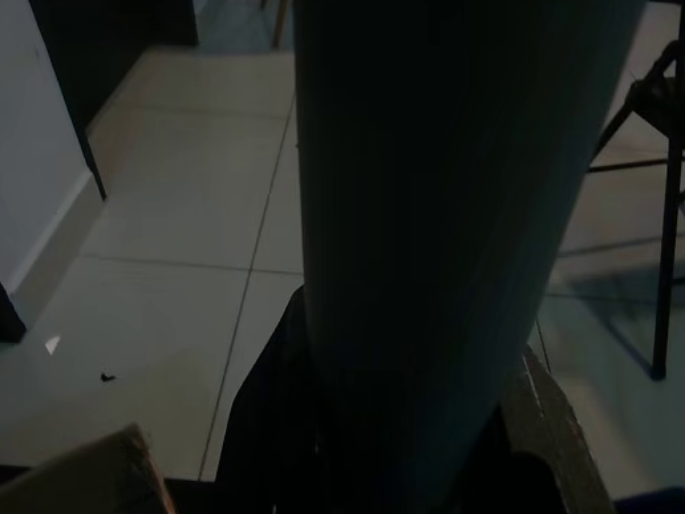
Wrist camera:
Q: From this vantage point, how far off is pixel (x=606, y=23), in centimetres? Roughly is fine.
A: roughly 4 cm
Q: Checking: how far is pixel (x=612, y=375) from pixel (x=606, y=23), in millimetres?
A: roughly 1037 mm
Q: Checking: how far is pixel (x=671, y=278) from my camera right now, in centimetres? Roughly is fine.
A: roughly 88 cm
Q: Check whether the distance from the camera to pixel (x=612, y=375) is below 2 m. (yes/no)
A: yes
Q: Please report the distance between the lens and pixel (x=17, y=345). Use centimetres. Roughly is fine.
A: roughly 92 cm
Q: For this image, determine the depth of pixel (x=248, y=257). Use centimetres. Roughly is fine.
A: roughly 109 cm
